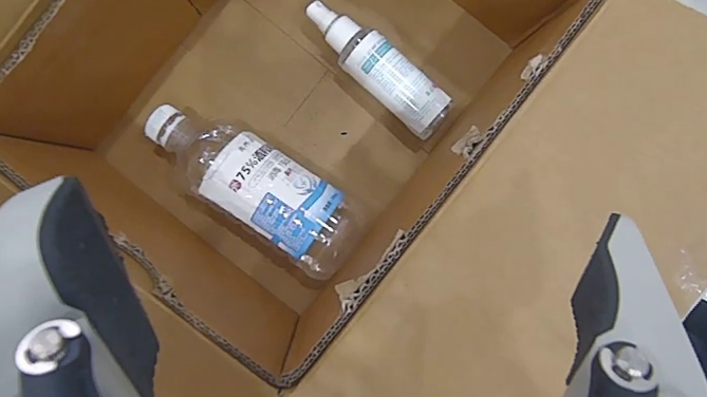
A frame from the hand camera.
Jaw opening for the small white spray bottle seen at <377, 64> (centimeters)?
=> 4.0 centimeters
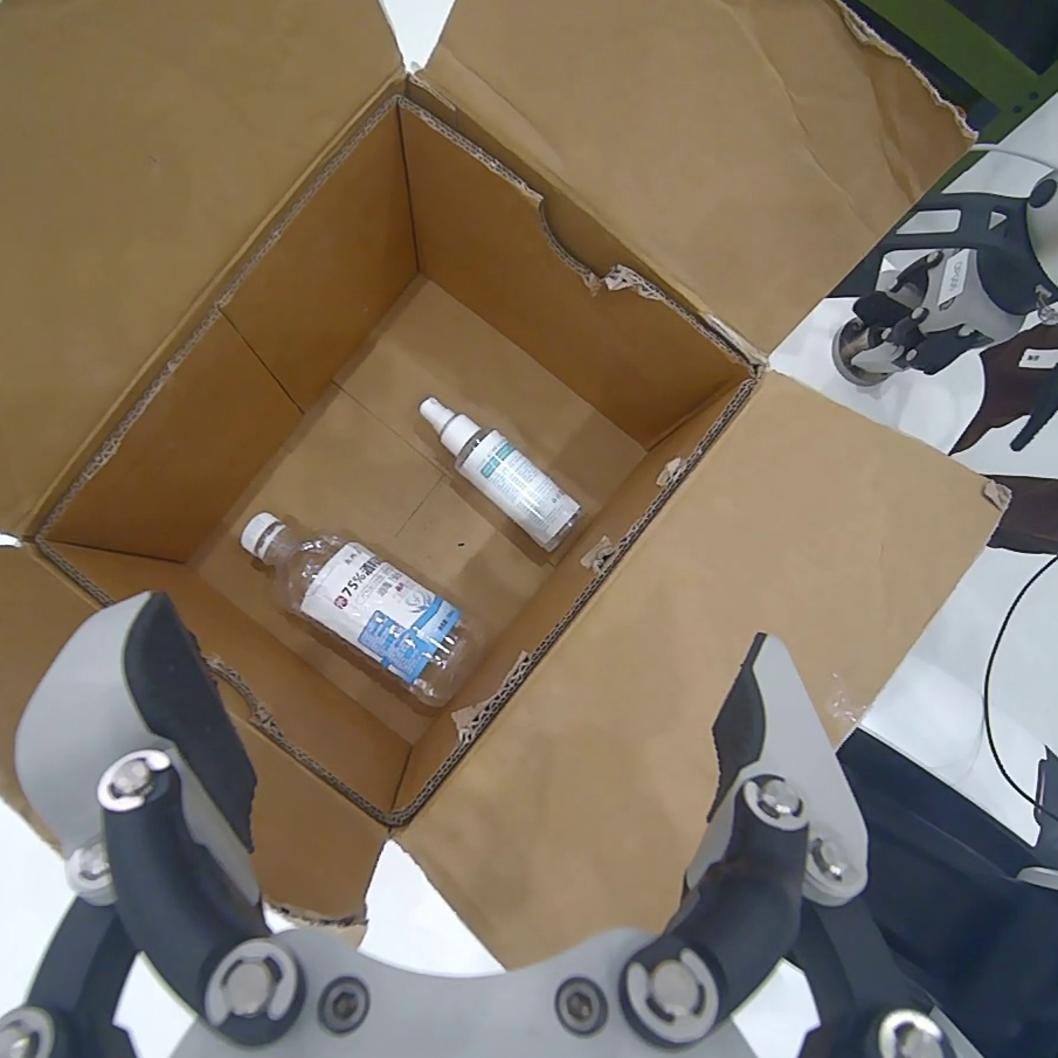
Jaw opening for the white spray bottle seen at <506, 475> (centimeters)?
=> 4.0 centimeters
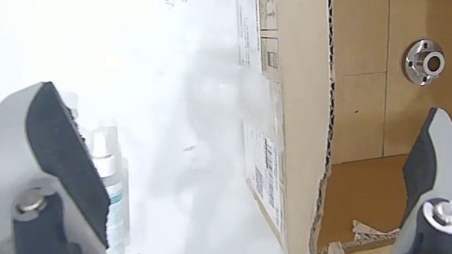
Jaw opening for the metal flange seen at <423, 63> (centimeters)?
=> 5.4 centimeters
